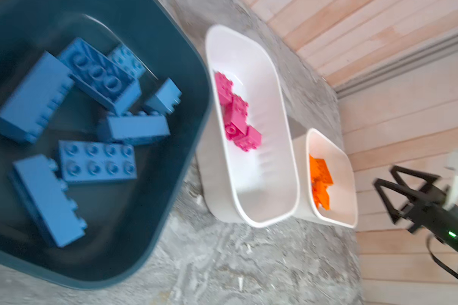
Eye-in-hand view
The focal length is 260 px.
Please tell me how long the blue lego at 37,97 is. Give it in m. Answer in a sentence. -> The physical length of the blue lego at 37,97 comes to roughly 0.068 meters.
What distance is the blue lego at 37,97 from the camera at? Give it in m. Answer in a sentence. -> Relative to the camera, the blue lego at 37,97 sits at a depth of 0.193 meters.
